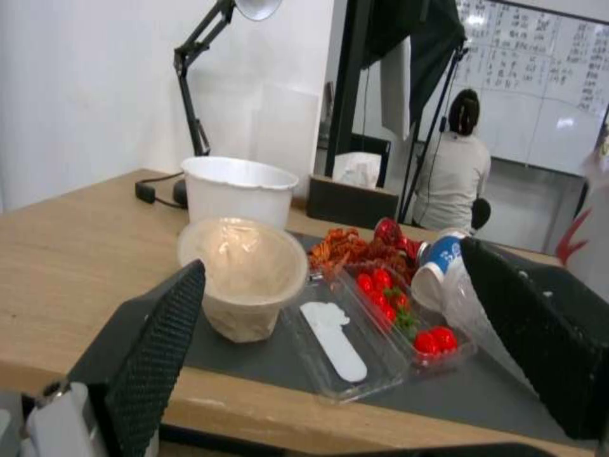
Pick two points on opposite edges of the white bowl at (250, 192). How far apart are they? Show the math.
Physical size: about 18.2 cm
Edge pixels: (186, 188), (291, 195)
Size in the image = sqrt((291 - 186)^2 + (195 - 188)^2) = 105 px
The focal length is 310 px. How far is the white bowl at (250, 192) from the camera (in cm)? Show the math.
Depth = focal length * physical size / size in the image = 310 * 18.2 / 105 = 53.7 cm
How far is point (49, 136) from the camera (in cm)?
85.9
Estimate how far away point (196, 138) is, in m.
0.713
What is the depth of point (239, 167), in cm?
68.7
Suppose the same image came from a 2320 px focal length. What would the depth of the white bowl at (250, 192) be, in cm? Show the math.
Depth = focal length * physical size / size in the image = 2320 * 18.2 / 105 = 402.1 cm
